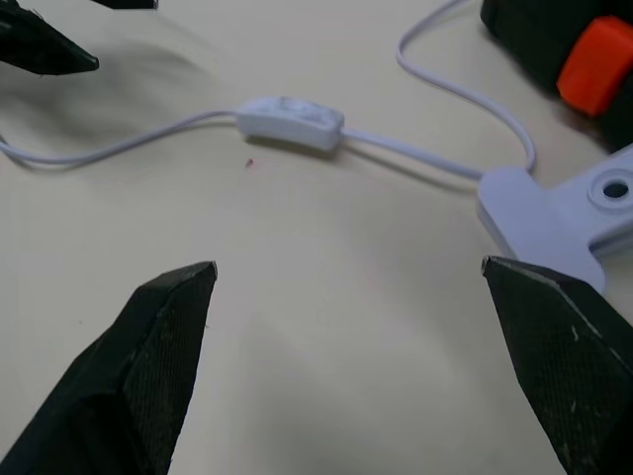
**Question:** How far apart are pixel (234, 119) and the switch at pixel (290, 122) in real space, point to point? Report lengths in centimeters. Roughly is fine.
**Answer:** 3

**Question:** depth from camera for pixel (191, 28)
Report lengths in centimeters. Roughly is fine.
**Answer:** 30

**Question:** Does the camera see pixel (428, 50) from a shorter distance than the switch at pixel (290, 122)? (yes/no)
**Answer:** No.

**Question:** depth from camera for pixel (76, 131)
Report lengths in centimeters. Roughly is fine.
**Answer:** 24

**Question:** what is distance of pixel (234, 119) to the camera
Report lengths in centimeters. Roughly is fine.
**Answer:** 22

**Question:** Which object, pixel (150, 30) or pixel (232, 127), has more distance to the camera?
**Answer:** pixel (150, 30)

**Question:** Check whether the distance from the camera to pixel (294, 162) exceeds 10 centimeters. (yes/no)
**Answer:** Yes.

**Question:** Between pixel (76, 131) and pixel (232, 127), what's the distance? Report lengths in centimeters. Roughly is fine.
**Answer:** 10

